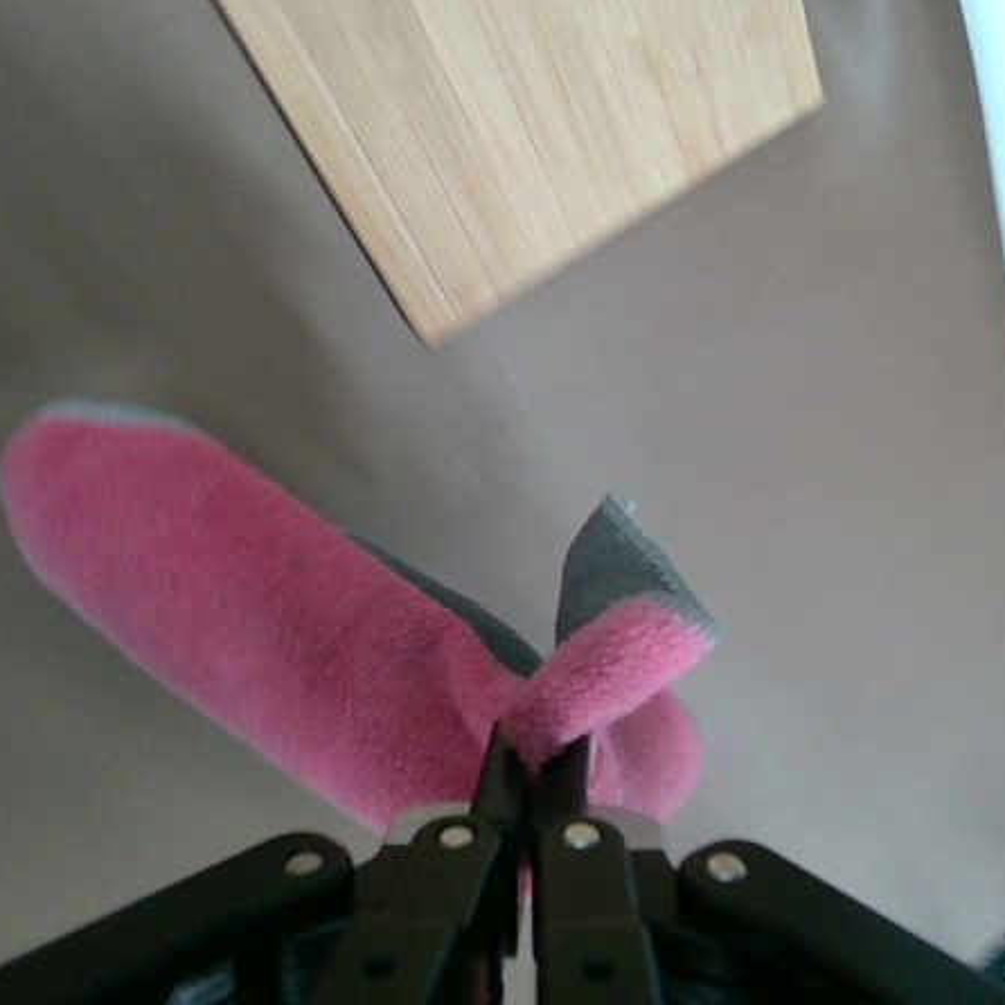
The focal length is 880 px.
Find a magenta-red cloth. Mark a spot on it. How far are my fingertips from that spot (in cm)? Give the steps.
Where the fingertips would meet: pixel (540, 804), depth ≈ 16.4 cm
Magenta-red cloth: pixel (206, 571), depth ≈ 18.5 cm
Ahead = object depth - fingertip depth = 18.5 - 16.4 = 2.1 cm
Right of the fingertips ≈ -7.2 cm
Down from the fingertips ≈ -4.2 cm
Distance = √(ahead² + right² + down²) = √(2.1² + (-7.2)² + (-4.2)²) = 8.6 cm
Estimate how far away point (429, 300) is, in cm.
40.1
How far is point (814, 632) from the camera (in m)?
0.646
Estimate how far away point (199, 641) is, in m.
0.182
